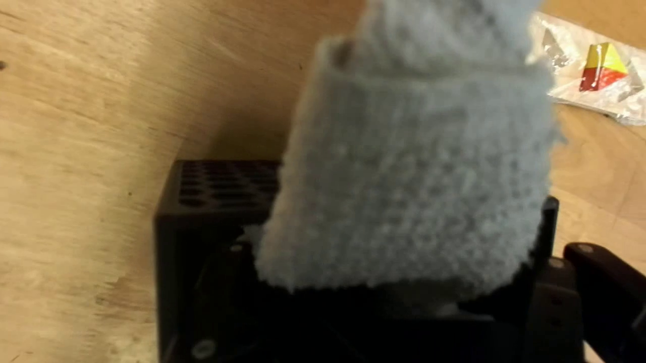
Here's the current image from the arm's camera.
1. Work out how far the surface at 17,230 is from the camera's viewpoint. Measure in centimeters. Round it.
19 centimeters from the camera.
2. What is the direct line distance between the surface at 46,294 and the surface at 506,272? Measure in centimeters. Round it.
Approximately 23 centimeters.
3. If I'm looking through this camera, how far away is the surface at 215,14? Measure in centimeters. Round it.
About 21 centimeters.
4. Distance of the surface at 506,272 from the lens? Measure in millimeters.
Its depth is about 100 millimeters.
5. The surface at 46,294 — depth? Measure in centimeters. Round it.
Around 20 centimeters.
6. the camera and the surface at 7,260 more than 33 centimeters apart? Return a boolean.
false
